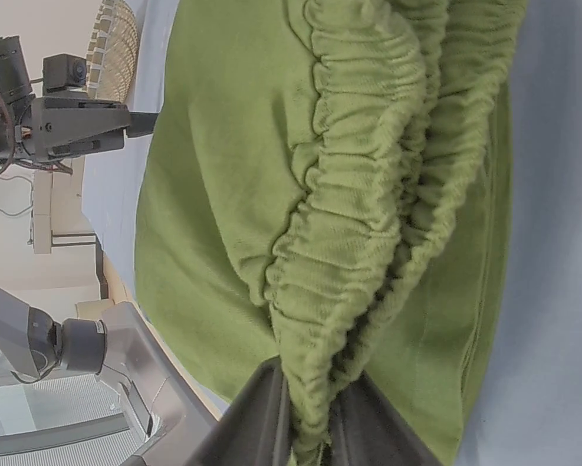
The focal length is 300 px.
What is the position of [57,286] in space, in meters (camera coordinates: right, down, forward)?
(-2.571, 0.634, 2.884)

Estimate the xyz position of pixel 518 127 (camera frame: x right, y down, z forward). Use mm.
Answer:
(79, -35, 86)

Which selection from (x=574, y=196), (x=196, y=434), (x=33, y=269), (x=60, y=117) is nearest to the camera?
(x=574, y=196)

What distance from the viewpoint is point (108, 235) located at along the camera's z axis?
58.8 cm

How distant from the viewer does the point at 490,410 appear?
0.095 metres

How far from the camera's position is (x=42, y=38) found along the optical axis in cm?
187.3

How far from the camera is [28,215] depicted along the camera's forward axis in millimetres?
2481

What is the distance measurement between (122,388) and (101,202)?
1.459ft

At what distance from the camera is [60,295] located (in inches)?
111.48

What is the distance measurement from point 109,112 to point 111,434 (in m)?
3.002

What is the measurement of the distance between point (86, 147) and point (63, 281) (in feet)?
11.853

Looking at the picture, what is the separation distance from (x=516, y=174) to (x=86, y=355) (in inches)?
21.28

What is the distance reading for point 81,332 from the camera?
1.346 feet

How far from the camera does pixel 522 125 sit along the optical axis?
85 millimetres

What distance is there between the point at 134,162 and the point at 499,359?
483 mm

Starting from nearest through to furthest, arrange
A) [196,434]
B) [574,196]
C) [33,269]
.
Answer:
1. [574,196]
2. [196,434]
3. [33,269]

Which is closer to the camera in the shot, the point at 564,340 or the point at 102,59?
the point at 564,340

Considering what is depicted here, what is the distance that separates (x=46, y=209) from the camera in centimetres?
243.6

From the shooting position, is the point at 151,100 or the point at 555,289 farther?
the point at 151,100

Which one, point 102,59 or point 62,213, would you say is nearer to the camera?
point 102,59

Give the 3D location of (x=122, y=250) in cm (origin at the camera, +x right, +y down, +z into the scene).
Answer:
(-28.7, 3.4, 48.7)

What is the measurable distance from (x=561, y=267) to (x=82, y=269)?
12.597 feet

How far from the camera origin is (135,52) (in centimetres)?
43.8
